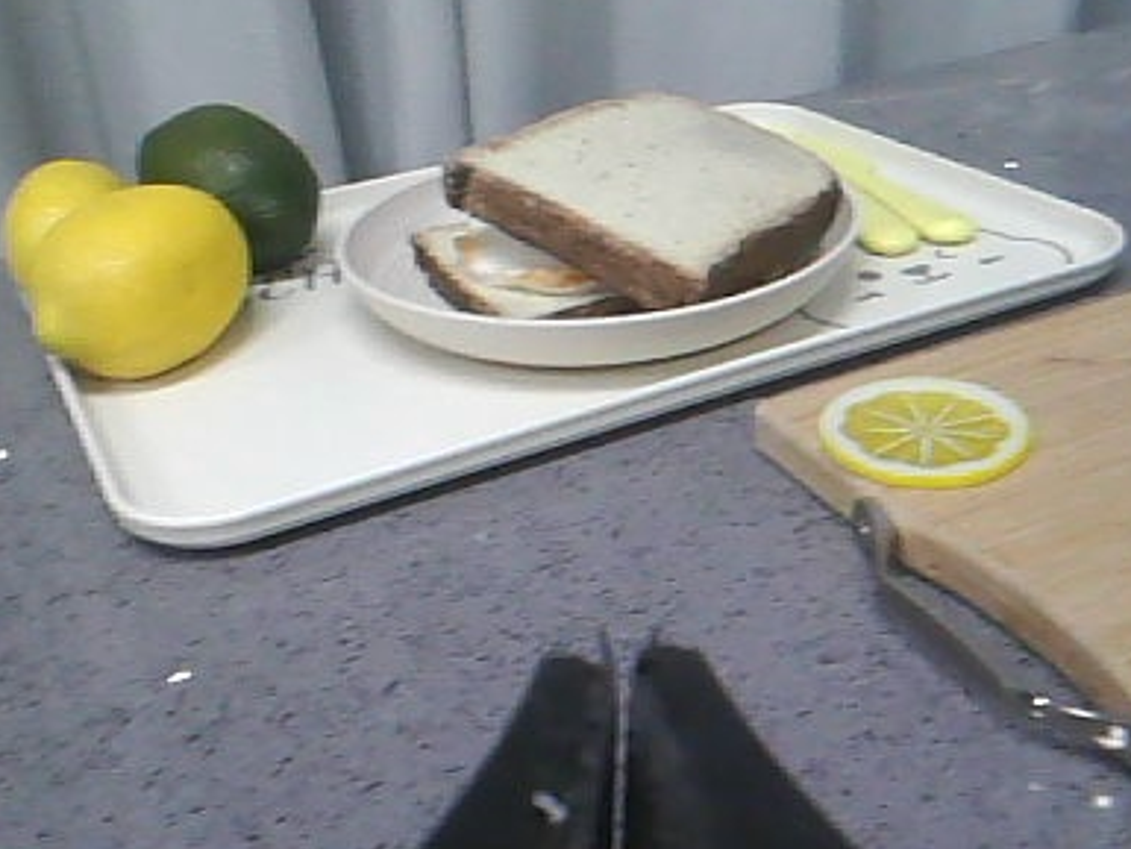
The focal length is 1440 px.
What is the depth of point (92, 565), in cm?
40.8
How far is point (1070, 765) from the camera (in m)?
0.31
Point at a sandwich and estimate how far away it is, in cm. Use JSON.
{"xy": [597, 239], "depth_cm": 48.2}
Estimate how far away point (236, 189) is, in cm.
56.0
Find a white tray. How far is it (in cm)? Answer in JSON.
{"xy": [257, 436], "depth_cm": 47.1}
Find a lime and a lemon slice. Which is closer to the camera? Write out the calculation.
Lime: pixel (230, 177), depth ≈ 56.1 cm
Lemon slice: pixel (929, 430), depth ≈ 40.7 cm
Depths: 40.7 < 56.1
Closer to the camera: lemon slice
